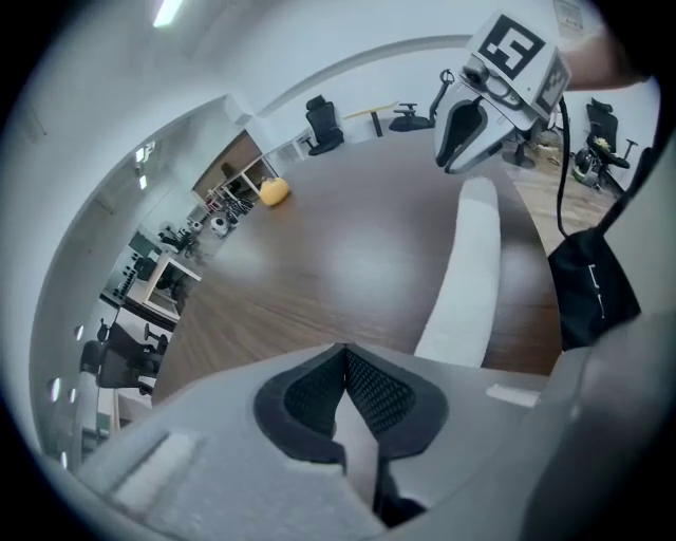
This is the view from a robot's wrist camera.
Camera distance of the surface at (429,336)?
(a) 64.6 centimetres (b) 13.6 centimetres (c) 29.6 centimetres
(b)
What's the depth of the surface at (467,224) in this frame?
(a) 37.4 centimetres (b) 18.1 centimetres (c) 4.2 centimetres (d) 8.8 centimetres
(b)
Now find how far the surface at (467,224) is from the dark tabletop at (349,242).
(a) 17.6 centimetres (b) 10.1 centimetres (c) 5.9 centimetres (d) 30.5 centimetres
(a)
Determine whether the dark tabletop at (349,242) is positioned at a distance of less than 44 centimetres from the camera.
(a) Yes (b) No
(a)
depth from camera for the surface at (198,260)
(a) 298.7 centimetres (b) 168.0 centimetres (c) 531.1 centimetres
(a)
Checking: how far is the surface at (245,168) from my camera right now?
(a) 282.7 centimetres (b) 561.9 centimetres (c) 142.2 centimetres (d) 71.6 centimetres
(a)
